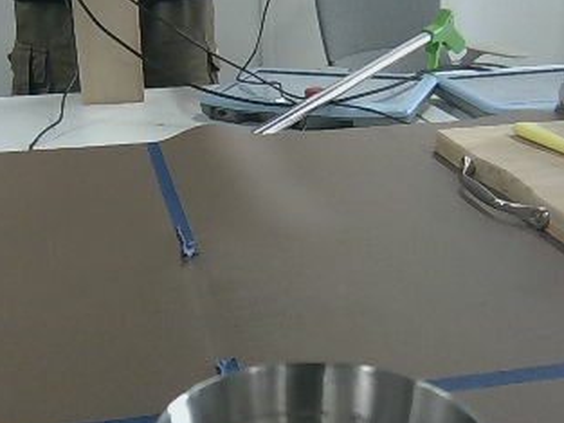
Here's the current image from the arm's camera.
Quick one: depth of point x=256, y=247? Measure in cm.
I'd estimate 48.8 centimeters.
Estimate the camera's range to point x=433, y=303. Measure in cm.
42.1 centimeters, roughly.
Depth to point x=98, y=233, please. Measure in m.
The depth is 0.510 meters.
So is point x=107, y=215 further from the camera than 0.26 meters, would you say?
yes
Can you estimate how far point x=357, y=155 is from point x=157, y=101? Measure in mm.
Looks like 685 millimeters.
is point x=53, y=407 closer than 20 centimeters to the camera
no
